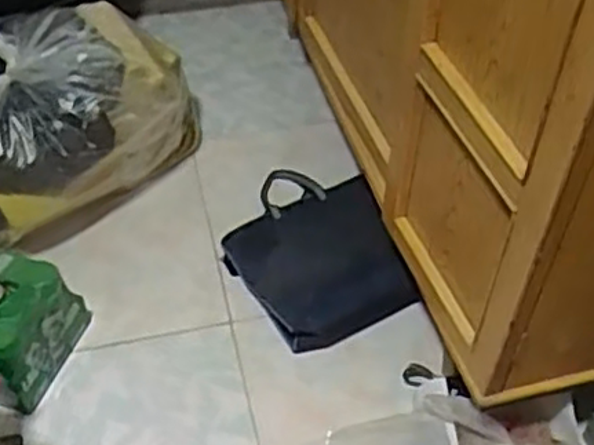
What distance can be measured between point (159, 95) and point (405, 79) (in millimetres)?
497

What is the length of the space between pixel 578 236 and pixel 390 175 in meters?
0.465

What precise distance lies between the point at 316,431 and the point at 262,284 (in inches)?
11.78

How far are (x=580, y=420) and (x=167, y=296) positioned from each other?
0.737 meters

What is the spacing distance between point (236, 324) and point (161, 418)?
0.220 metres

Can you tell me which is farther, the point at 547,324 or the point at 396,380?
the point at 396,380

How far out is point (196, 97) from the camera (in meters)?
1.793

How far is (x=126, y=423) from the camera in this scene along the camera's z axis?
133.7cm

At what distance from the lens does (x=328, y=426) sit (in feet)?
4.394

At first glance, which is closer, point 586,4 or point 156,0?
point 586,4

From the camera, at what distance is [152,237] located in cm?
155.4

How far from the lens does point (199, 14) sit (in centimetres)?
199.5

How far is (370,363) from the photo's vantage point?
1418 millimetres

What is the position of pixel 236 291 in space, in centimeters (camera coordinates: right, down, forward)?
(-10.9, 12.5, 151.2)

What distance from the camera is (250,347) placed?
57.04 inches

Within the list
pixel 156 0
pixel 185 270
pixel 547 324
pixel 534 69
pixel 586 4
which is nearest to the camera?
pixel 586 4

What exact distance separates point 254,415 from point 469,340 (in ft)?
1.266

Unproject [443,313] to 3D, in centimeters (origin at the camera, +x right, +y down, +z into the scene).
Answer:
(22.2, 13.9, 126.5)

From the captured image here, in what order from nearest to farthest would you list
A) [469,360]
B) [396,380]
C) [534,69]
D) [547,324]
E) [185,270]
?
1. [534,69]
2. [547,324]
3. [469,360]
4. [396,380]
5. [185,270]

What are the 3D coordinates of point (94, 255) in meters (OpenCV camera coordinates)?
(-0.365, 0.061, 1.521)

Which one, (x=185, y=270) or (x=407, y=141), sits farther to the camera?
(x=185, y=270)

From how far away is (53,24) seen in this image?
1539 millimetres

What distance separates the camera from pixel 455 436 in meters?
1.251
